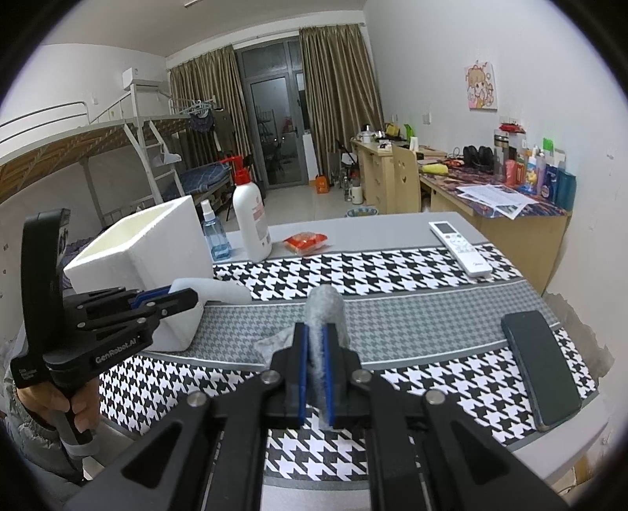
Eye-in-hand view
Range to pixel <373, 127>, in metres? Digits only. 3.136
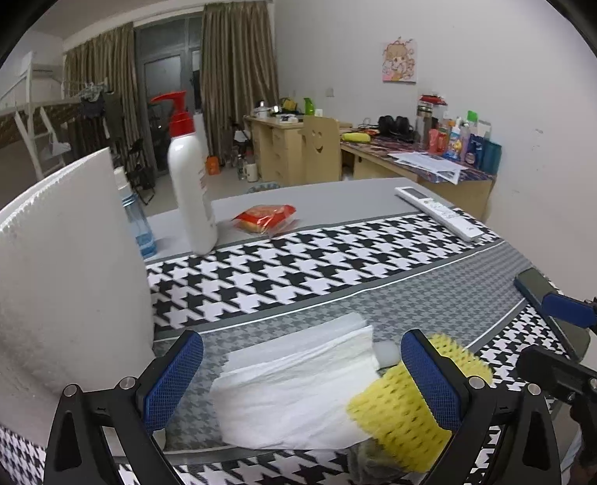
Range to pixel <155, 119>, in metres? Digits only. 2.818
